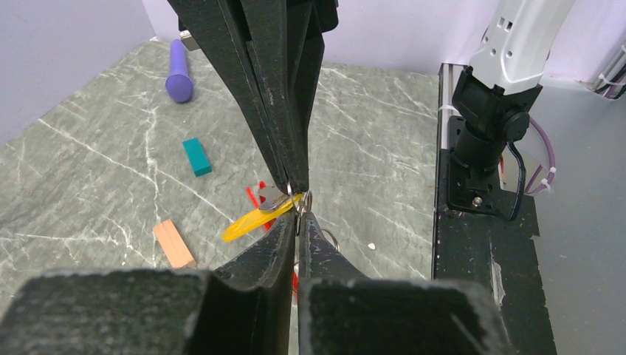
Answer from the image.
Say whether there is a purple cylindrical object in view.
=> Yes, there is a purple cylindrical object near the back.
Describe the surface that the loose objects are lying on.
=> A grey, marble-patterned tabletop
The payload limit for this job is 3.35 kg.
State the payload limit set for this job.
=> 3.35 kg
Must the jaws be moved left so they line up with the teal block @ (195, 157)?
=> Yes
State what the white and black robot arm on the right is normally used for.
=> It is normally used to move and handle objects automatically.
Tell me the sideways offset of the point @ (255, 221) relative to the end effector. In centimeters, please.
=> Roughly 2.0 cm left.
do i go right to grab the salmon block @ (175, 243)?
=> No
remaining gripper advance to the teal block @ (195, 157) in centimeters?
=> About 25.4 cm along the axis.
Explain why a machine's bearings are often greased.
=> Grease reduces friction and wear so that the parts turn smoothly.
